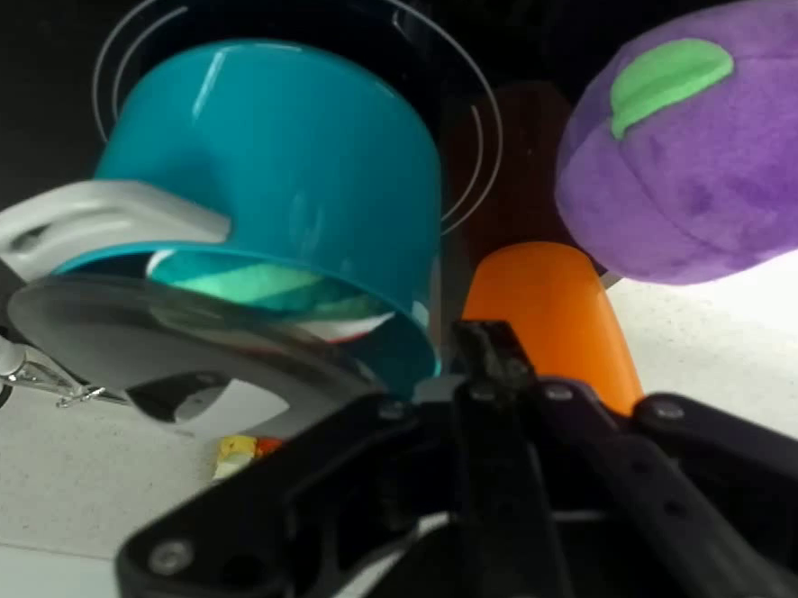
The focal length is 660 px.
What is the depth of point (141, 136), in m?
0.171
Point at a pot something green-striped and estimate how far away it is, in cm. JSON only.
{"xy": [269, 288], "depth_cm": 15.3}
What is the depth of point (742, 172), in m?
0.140
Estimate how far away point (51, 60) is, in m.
0.209
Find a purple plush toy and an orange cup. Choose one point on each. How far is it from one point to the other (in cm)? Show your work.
Purple plush toy: pixel (742, 144), depth ~ 13.8 cm
Orange cup: pixel (544, 323), depth ~ 23.5 cm
Offset across the image ~ 4.6 cm
Depth offset = 23.5 - 13.8 = 9.7 cm
Total distance = sqrt(offset across the image**2 + depth offset**2) = sqrt(4.6**2 + 9.7**2) = 10.7 cm
